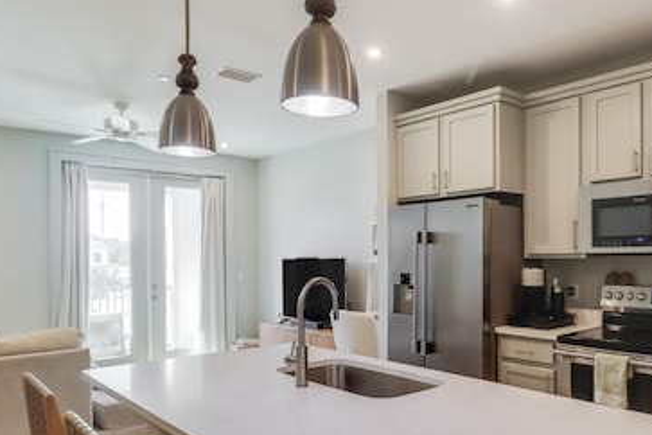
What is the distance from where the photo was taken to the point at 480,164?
3501 mm

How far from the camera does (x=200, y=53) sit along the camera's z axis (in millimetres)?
3623

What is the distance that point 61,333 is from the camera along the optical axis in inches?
129

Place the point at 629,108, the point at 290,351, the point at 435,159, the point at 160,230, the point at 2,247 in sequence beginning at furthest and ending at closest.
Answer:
the point at 160,230 > the point at 2,247 > the point at 435,159 > the point at 629,108 > the point at 290,351

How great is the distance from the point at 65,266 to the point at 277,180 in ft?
8.14

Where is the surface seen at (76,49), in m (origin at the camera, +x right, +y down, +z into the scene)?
(-1.49, -1.00, 3.66)

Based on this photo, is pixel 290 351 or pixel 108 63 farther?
pixel 108 63

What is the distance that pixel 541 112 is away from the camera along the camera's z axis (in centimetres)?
350

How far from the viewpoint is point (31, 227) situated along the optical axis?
224 inches

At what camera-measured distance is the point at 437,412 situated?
58.8 inches

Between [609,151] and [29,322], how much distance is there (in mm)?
5358

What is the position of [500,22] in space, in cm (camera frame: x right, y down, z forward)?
(95, -104, 296)

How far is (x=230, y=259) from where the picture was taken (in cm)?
686

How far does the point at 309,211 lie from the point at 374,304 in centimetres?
148

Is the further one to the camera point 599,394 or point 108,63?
point 108,63

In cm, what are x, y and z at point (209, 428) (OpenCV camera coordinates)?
(-30, 56, 142)

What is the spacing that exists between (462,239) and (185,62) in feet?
6.37

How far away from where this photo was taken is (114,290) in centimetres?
618

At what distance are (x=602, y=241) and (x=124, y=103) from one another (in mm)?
3859

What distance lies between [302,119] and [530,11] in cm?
272

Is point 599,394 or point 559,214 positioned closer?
point 599,394

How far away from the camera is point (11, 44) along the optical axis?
142 inches

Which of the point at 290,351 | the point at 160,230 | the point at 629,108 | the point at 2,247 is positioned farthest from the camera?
the point at 160,230
